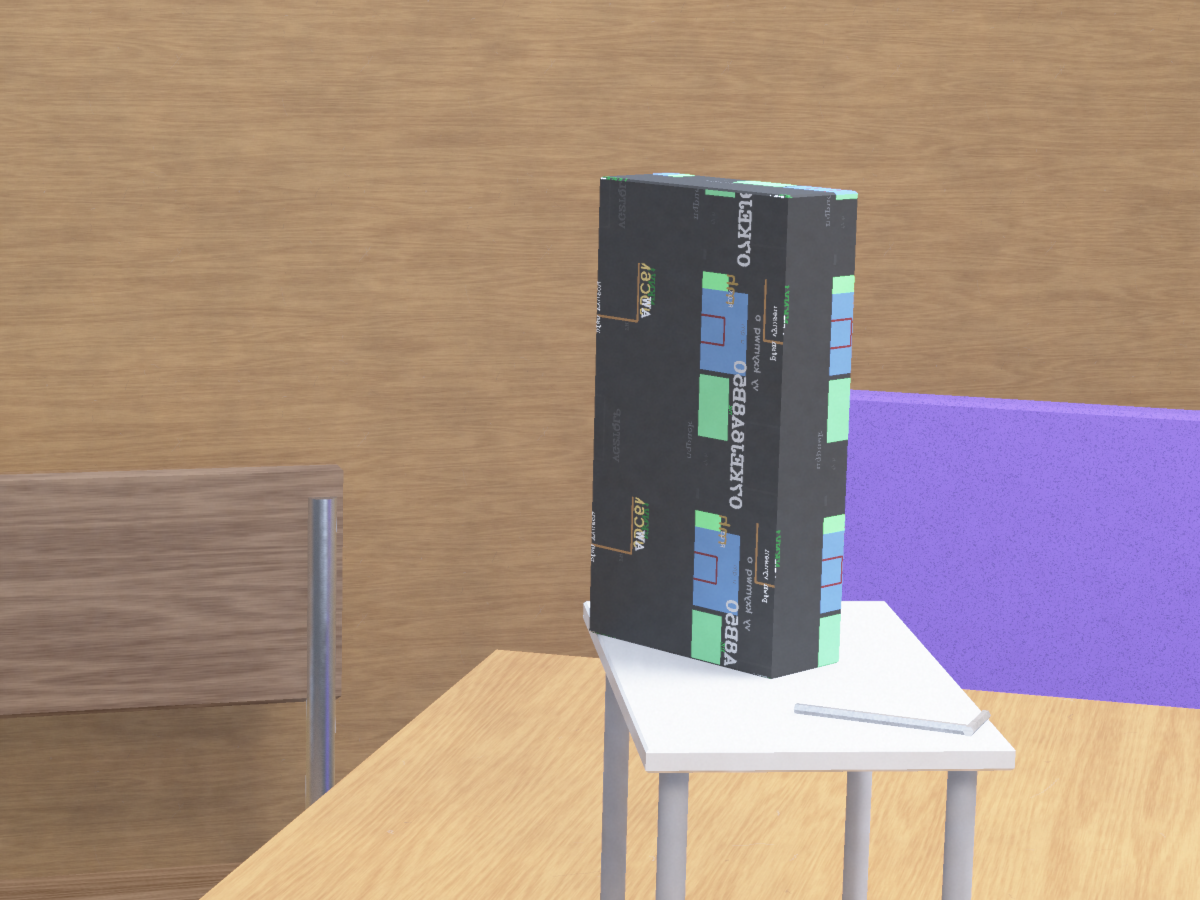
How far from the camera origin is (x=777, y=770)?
0.907 meters

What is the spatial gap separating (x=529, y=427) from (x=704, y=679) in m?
1.979

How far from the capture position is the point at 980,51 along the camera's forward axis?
3039 millimetres

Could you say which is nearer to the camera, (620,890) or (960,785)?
(960,785)

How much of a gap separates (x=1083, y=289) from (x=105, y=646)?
1183mm

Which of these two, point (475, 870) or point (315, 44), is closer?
point (475, 870)

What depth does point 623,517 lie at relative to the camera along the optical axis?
40.74 inches

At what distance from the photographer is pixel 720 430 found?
99.5 centimetres

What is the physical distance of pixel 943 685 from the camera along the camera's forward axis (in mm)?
990

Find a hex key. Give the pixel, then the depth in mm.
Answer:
[894, 719], 935 mm

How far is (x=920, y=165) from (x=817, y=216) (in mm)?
2098

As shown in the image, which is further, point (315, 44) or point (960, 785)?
point (315, 44)

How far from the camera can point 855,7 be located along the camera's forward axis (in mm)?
2988

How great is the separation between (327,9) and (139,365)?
407mm

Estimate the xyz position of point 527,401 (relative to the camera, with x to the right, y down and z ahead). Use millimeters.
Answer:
(-77, -51, 2957)

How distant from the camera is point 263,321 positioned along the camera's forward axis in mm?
2859

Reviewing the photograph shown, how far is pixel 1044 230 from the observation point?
3098 mm

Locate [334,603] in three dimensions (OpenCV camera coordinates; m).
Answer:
(-0.253, 0.146, 2.661)
